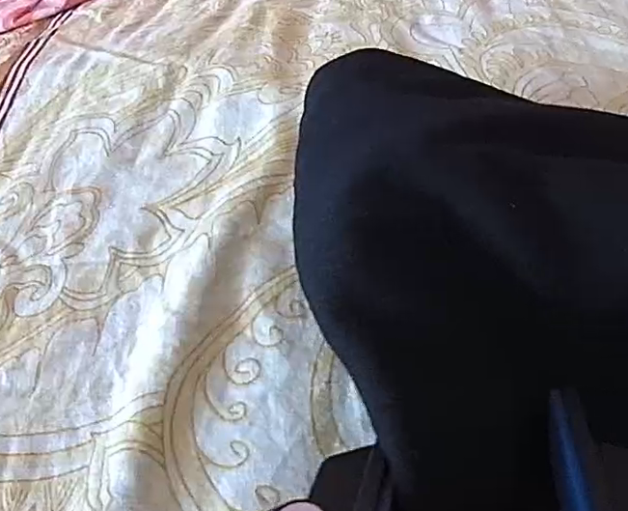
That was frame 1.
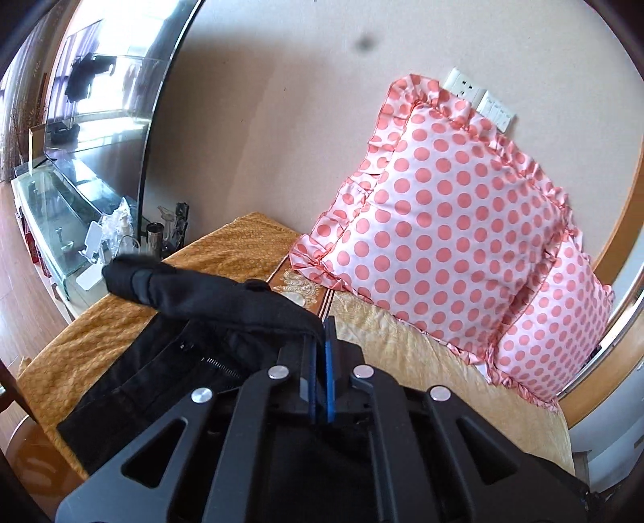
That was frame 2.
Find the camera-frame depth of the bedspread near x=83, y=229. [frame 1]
19.4 centimetres.
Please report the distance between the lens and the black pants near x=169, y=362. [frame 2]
Roughly 19.4 centimetres.
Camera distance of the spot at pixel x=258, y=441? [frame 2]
The spot at pixel x=258, y=441 sits about 4.4 centimetres away.
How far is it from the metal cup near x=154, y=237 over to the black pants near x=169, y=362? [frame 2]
I'd say 50.2 centimetres.
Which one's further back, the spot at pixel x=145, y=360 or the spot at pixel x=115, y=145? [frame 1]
The spot at pixel x=115, y=145 is farther.
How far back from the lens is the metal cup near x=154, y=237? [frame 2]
Looks like 55.8 centimetres.
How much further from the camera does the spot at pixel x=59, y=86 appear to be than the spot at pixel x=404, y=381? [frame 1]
Roughly 14.7 centimetres.
